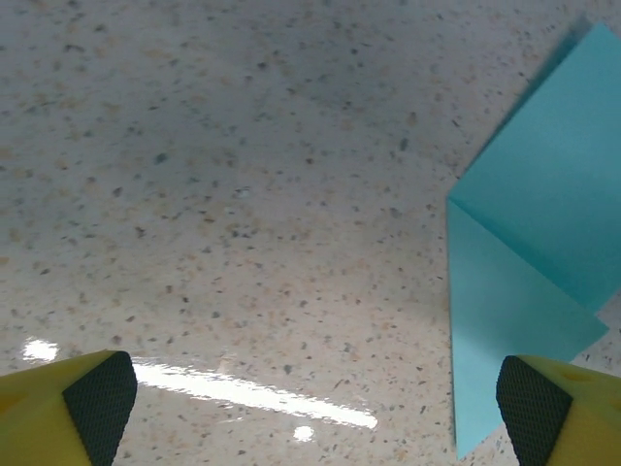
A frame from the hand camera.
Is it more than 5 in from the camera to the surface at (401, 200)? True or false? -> True
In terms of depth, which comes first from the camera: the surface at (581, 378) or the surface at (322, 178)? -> The surface at (581, 378)
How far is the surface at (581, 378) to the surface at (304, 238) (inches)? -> 3.9 in
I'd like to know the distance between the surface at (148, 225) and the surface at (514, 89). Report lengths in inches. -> 6.5 in
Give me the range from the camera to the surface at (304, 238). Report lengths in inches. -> 6.0 in
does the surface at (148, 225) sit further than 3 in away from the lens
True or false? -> True
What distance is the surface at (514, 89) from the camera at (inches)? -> 6.6 in
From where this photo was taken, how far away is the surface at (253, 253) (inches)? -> 5.8 in
